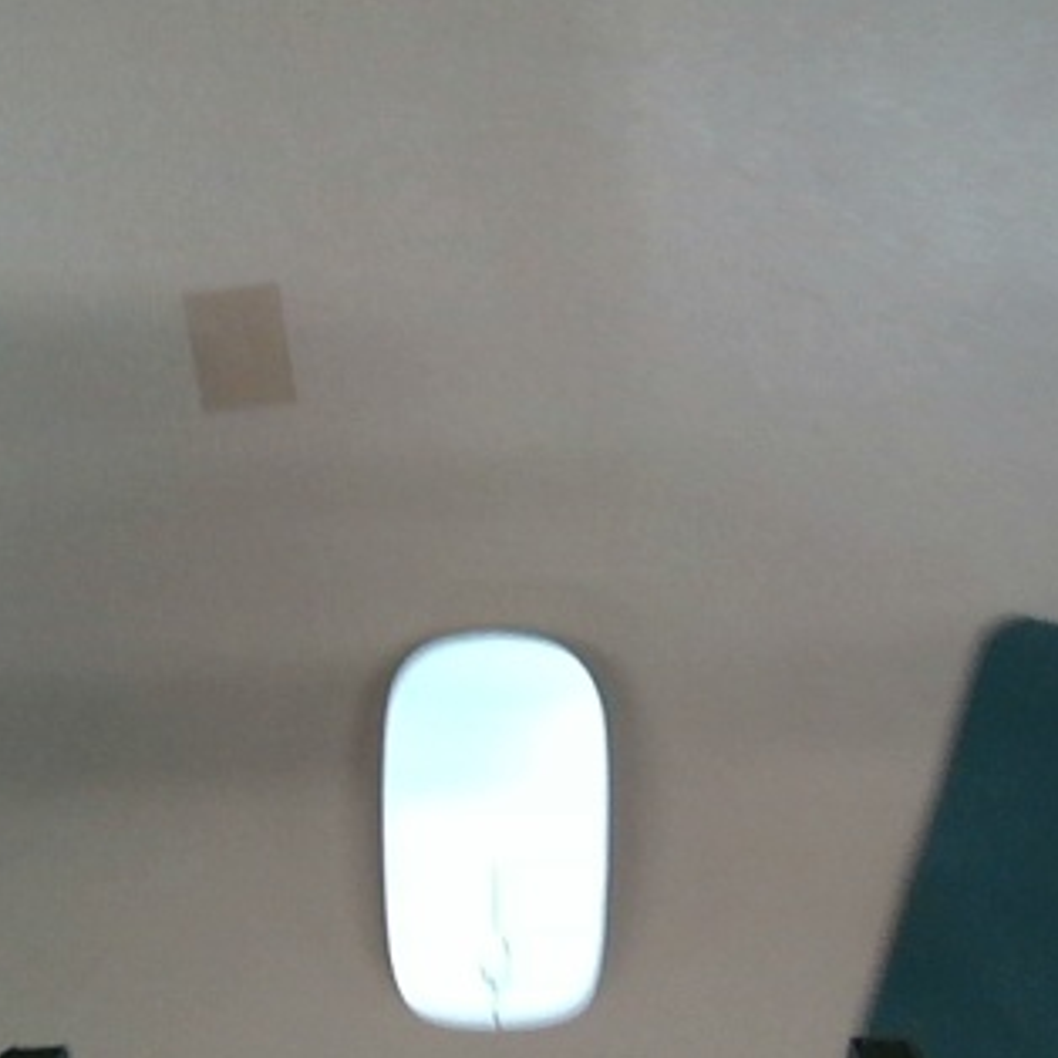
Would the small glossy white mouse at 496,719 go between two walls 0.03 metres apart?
no

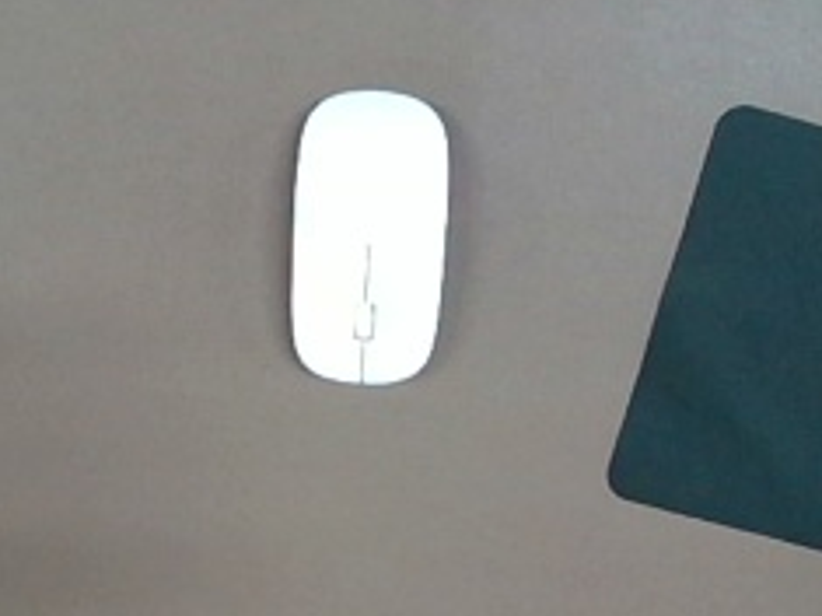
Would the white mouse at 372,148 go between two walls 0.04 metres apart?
no

